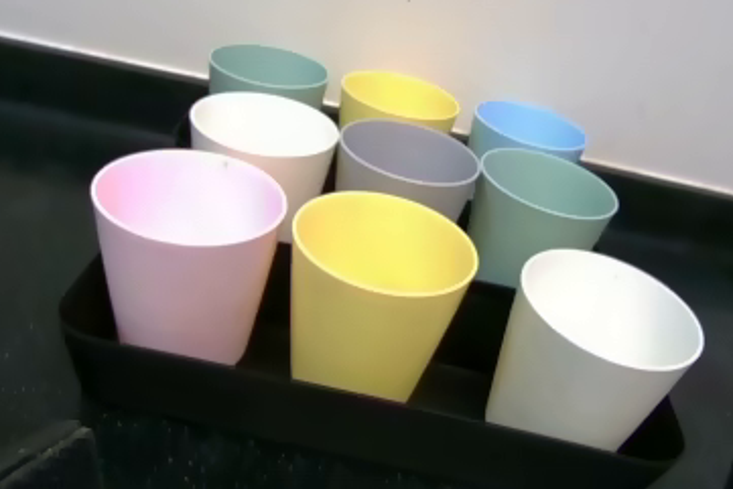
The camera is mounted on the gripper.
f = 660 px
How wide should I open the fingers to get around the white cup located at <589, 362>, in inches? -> About 2.6 inches.
